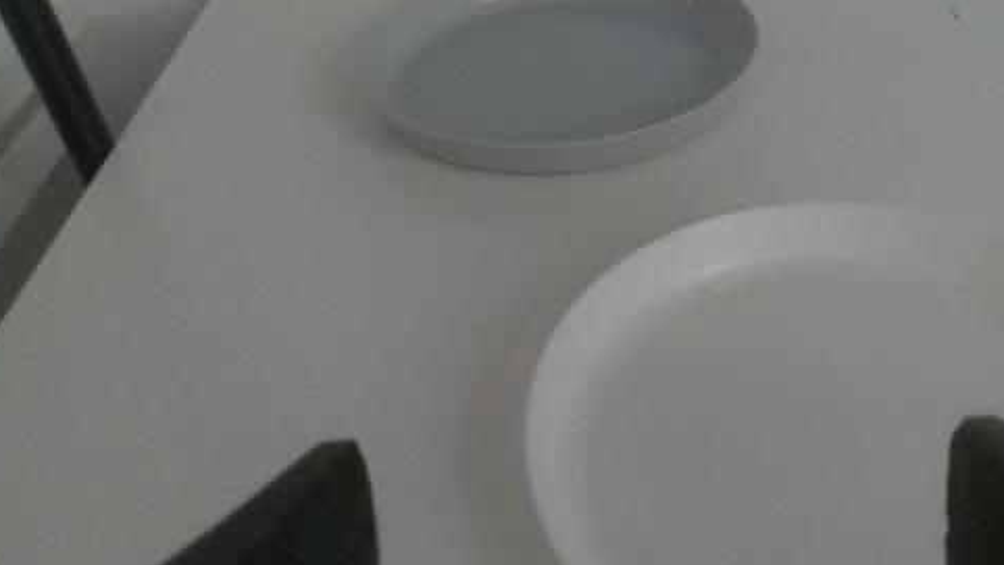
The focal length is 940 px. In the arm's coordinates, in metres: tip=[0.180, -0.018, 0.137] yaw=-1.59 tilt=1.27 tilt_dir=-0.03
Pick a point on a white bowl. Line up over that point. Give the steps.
White bowl: pixel (867, 411)
Where the gripper would land: below the image
Error right in the image ≈ 0.070 m
Error up in the image ≈ 0.127 m
Image right, in the arm's axes = (cos(yaw), sin(yaw)) = (cos(-1.59), sin(-1.59)) = (-0.019, -1.000)
Image up, in the arm's axes = (-sin(yaw), cos(yaw)) = (1.000, -0.019)
Move = error right * image right + error up * image up = 0.070 * (-0.019, -1.000) + 0.127 * (1.000, -0.019) = (0.126, -0.072) m
Target = tip + move = (0.180, -0.018) + (0.126, -0.072) = (0.306, -0.090) m
Distance to move = sqrt(0.126^2 + (-0.072)^2) = 0.145 m
Lined up before the move (within 0.02 m)? 0.145 >= 0.02, so no
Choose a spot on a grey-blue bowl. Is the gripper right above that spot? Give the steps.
Grey-blue bowl: pixel (565, 57)
Where the gripper would land: below the image
Error right in the image ≈ -0.037 m
Error up in the image ≈ 0.372 m
Image right, in the arm's axes = (cos(yaw), sin(yaw)) = (cos(-1.59), sin(-1.59)) = (-0.019, -1.000)
Image up, in the arm's axes = (-sin(yaw), cos(yaw)) = (1.000, -0.019)
Move = error right * image right + error up * image up = -0.037 * (-0.019, -1.000) + 0.372 * (1.000, -0.019) = (0.373, 0.030) m
Target = tip + move = (0.180, -0.018) + (0.373, 0.030) = (0.553, 0.012) m
Distance to move = sqrt(0.373^2 + 0.030^2) = 0.374 m
Lined up (within 0.02 m)? 0.374 >= 0.02, so no
